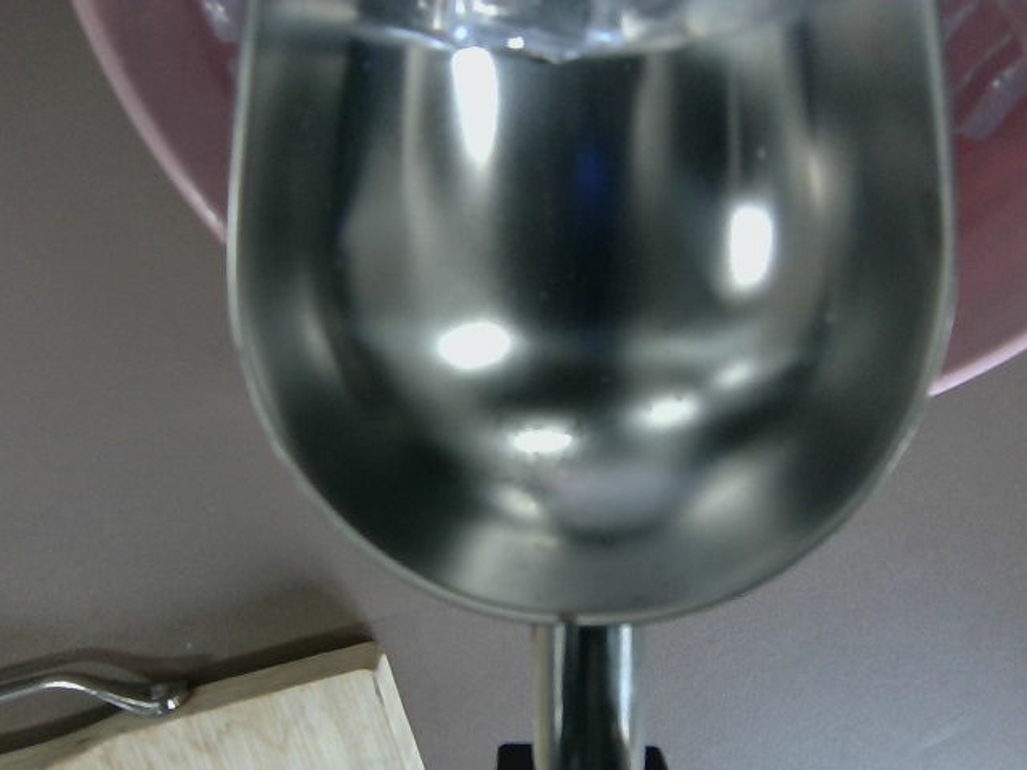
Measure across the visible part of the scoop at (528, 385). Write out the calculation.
True span ≈ 9.4 cm
Edge pixels: (249, 385), (928, 385)
Span in the image = 928 - 249 = 679 px
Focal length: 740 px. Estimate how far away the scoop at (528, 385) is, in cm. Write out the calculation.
Depth = focal length * true span / span in the image = 740 * 9.4 / 679 = 10.2 cm
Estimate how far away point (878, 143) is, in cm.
11.3
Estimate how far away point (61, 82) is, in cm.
19.9
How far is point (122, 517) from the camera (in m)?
0.222
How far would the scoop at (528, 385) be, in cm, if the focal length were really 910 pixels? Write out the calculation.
Depth = focal length * true span / span in the image = 910 * 9.4 / 679 = 12.6 cm
